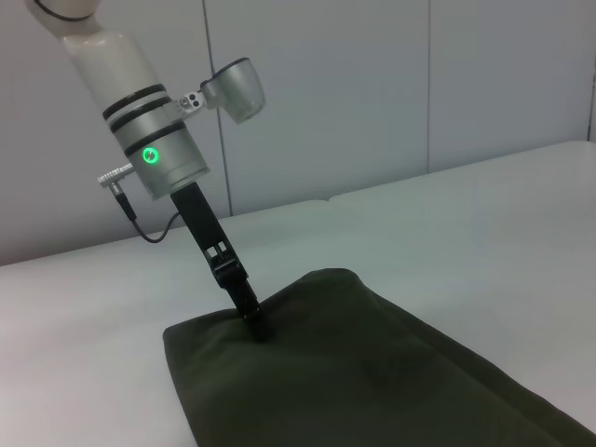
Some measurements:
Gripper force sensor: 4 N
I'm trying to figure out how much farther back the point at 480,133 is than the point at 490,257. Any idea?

402 mm

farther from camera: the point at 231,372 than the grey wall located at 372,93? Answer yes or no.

no

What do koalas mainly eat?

Eucalyptus leaves

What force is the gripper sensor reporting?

The gripper force sensor reads 4 N.

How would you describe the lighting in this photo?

Even and fairly soft

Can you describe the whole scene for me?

A silver and black robot arm reaches down from the upper left to a dark green piece of fabric. The fabric lies on a plain white surface, with pale grey panels behind it.

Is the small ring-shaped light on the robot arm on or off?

On, glowing green

